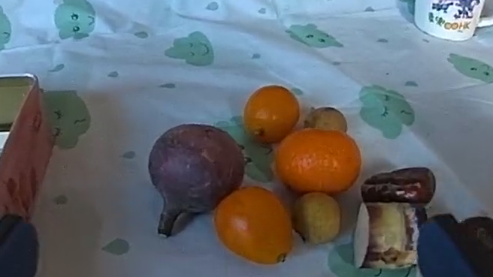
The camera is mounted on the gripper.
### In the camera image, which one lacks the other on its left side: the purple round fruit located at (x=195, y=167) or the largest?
the purple round fruit

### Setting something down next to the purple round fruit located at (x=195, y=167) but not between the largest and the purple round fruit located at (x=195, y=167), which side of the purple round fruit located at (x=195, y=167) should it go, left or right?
left

